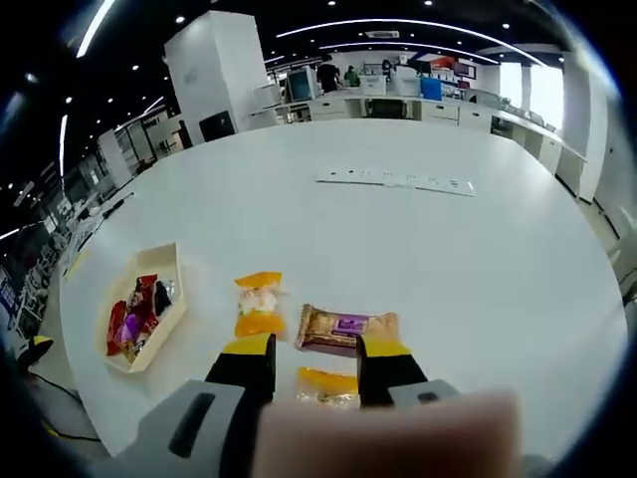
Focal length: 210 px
the small orange-ended snack packet at (x=326, y=386) vs the pale hexagonal tray at (x=171, y=316) closest - The small orange-ended snack packet
real distance the small orange-ended snack packet at (x=326, y=386) to the pale hexagonal tray at (x=171, y=316) - 16.7 cm
the long thin white strip at (x=395, y=180) depth estimate - 33.9 cm
the spot at pixel (x=159, y=213) depth - 43.4 cm
point-to-point distance the long thin white strip at (x=395, y=180)–the spot at pixel (x=238, y=120) - 268.7 cm
